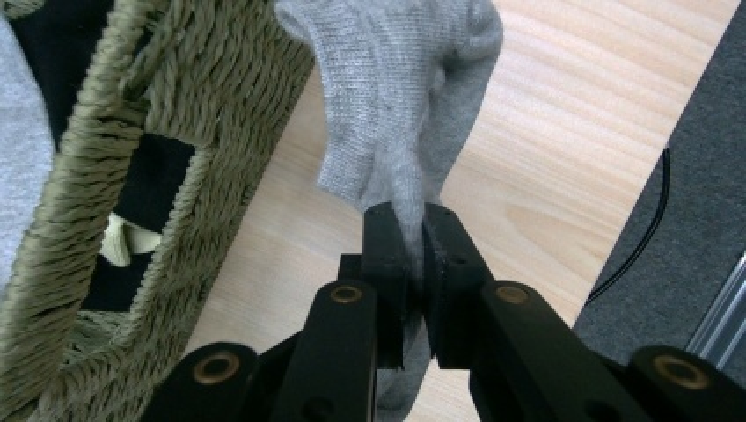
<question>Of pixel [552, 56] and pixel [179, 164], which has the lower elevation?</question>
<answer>pixel [552, 56]</answer>
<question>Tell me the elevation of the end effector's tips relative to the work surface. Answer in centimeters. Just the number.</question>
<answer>9.0</answer>
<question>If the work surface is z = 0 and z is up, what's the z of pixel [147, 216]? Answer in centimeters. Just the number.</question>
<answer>4.0</answer>
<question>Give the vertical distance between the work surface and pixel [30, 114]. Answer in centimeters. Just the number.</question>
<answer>3.7</answer>
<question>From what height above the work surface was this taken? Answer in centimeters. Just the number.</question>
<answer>20.2</answer>
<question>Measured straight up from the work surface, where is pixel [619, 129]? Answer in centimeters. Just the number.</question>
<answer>0.0</answer>
